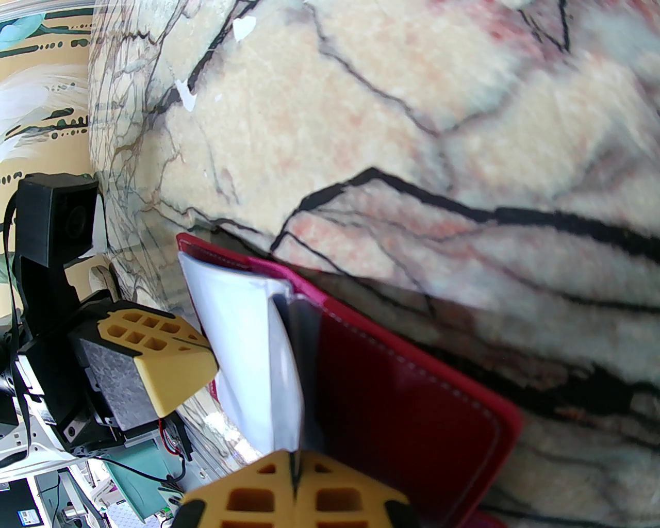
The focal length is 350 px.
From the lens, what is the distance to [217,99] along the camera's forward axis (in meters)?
0.123

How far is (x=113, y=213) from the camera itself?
14.14 inches

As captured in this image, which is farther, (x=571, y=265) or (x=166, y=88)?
(x=166, y=88)

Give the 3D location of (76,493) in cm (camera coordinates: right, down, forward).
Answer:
(-56.1, 57.3, 57.3)

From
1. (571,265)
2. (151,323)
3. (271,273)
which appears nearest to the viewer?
(571,265)

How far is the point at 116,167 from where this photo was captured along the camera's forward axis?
0.305 meters

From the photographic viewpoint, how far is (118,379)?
141mm

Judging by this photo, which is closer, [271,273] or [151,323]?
[271,273]

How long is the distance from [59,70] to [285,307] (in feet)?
2.425

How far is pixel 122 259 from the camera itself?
1.189 feet

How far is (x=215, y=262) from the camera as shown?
0.147m

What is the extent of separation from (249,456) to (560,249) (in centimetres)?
20.5

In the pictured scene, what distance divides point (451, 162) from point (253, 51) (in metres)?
0.079

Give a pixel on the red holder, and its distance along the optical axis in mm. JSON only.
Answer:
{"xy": [401, 401], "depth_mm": 79}

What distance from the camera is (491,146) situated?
0.175 ft

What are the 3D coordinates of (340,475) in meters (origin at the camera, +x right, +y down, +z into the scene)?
(0.010, 0.049, 0.070)

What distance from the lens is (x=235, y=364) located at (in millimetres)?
134

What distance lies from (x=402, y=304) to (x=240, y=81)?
9.3cm
